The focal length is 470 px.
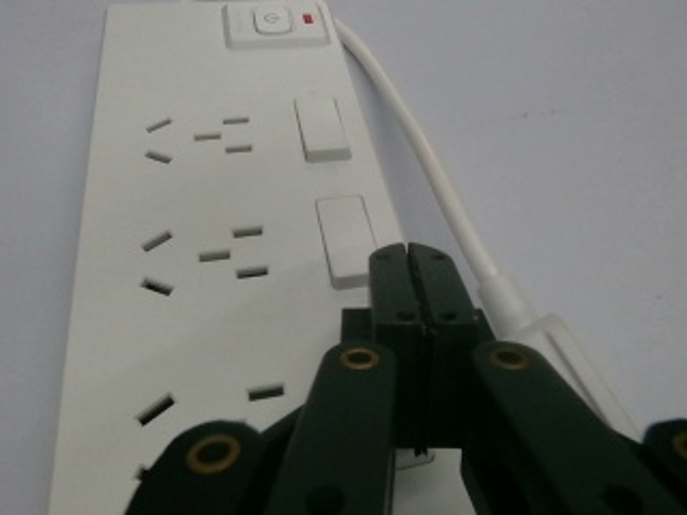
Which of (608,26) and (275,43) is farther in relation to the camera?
(608,26)

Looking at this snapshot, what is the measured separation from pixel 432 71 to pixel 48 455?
7.88 inches

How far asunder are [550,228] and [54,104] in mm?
195

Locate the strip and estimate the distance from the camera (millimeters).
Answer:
(215, 215), 129 millimeters

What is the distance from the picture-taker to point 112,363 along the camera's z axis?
105mm

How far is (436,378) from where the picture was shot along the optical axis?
7.8 cm

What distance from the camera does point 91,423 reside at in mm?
98

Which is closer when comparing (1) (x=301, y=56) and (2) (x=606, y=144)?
(1) (x=301, y=56)

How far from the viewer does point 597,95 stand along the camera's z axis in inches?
8.34

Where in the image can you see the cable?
[441, 183]

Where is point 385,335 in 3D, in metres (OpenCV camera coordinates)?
(0.007, 0.013, 0.078)

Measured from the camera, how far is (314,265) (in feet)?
0.401

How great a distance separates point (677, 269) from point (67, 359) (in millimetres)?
190

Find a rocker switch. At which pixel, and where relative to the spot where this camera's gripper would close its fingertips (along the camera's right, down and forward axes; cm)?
(344, 234), offset (-1.3, -1.4, 1.4)

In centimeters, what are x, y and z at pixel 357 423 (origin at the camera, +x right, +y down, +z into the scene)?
(0.2, 2.1, 5.9)

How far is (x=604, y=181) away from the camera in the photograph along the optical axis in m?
0.182

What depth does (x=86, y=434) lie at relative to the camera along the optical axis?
0.318ft

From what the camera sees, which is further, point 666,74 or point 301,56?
point 666,74

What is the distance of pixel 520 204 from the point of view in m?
0.172

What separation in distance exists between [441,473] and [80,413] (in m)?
0.075
